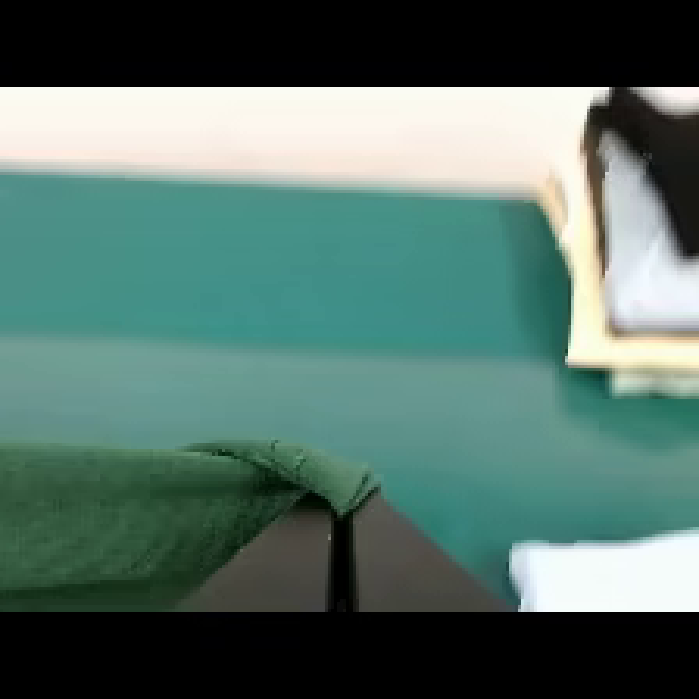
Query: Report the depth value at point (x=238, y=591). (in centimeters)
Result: 10.9 centimeters
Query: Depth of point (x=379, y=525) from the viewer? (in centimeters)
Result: 13.8 centimeters
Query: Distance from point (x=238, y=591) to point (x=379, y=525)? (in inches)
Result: 1.5 inches
